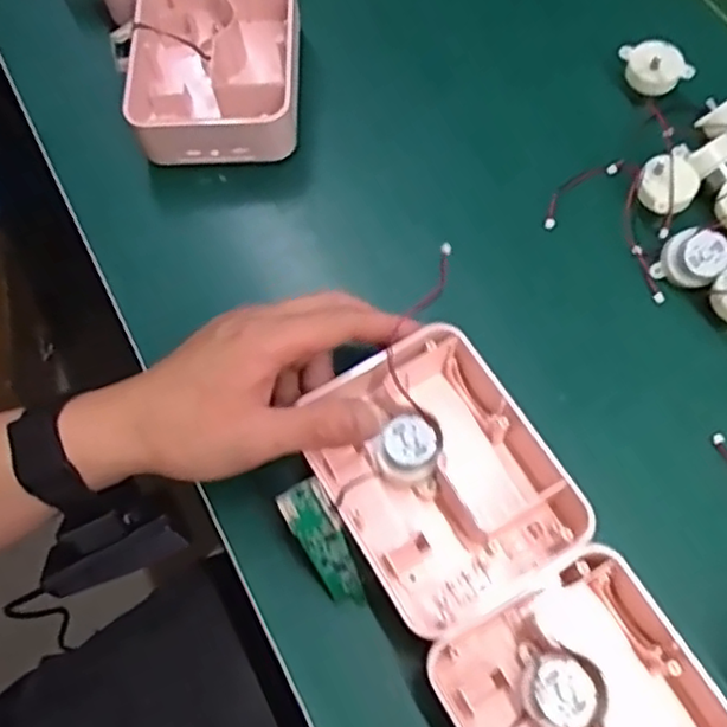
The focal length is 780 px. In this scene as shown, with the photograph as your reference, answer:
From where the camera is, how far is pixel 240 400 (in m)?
0.35

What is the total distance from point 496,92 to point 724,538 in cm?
31.8

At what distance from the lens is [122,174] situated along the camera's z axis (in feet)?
1.78

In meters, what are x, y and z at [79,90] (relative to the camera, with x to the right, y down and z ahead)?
(-0.195, -0.188, 0.534)

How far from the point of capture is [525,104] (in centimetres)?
52.2

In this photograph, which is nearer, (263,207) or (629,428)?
(629,428)

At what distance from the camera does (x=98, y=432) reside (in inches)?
14.13

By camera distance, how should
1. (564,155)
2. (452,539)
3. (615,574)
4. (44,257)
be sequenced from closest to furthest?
(615,574) → (452,539) → (564,155) → (44,257)

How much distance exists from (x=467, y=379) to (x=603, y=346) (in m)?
0.09

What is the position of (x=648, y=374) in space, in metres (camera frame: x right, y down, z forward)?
(0.156, 0.006, 0.426)

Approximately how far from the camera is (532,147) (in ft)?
1.72

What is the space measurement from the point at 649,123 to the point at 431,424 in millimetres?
248

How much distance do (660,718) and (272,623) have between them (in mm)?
183

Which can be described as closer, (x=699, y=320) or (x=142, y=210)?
(x=699, y=320)

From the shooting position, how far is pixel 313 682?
1.229 feet

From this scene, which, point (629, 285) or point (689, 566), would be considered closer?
point (689, 566)

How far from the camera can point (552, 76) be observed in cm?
51.2

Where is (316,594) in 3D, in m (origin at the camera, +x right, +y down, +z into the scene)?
(-0.023, 0.113, 0.379)

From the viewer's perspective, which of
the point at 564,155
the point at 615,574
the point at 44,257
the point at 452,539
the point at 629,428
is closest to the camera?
the point at 615,574

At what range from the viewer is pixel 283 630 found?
37.9cm

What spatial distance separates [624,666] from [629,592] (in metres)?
0.04

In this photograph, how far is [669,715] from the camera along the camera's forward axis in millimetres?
347

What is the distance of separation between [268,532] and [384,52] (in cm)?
35.3
